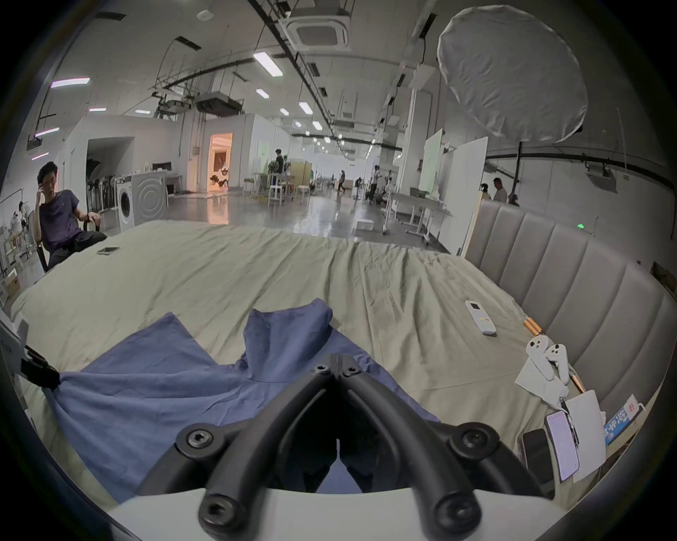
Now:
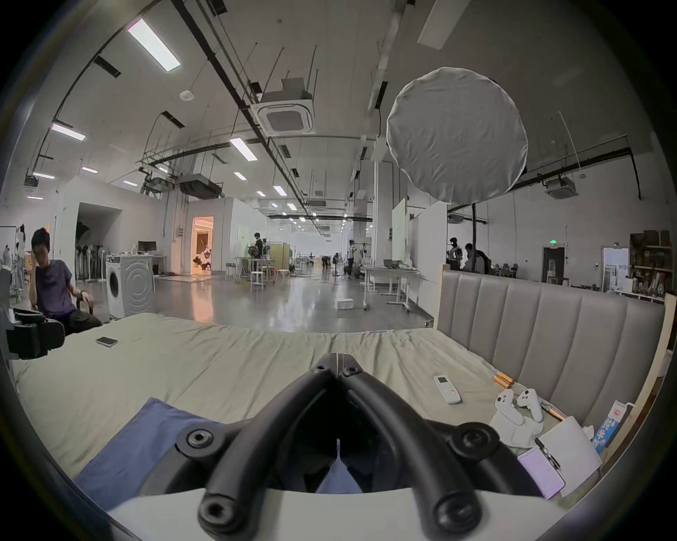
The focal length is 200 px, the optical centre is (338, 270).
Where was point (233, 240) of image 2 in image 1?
[252, 156]
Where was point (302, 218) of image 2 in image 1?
[326, 138]
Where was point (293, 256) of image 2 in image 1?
[314, 177]
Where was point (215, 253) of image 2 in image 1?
[233, 170]
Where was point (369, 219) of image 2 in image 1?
[399, 148]
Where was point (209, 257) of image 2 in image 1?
[226, 174]
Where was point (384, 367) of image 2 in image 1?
[412, 279]
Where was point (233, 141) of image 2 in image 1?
[257, 55]
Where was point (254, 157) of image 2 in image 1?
[279, 73]
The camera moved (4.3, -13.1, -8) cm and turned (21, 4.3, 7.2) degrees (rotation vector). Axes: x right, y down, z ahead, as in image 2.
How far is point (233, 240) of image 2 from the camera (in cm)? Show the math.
Same point in image 1: (252, 156)
Lens distortion: too large to triangulate
Estimated depth ≈ 662.9 cm
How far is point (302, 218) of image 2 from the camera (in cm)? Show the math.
Same point in image 1: (326, 138)
Lens distortion: too large to triangulate
Estimated depth ≈ 734.3 cm
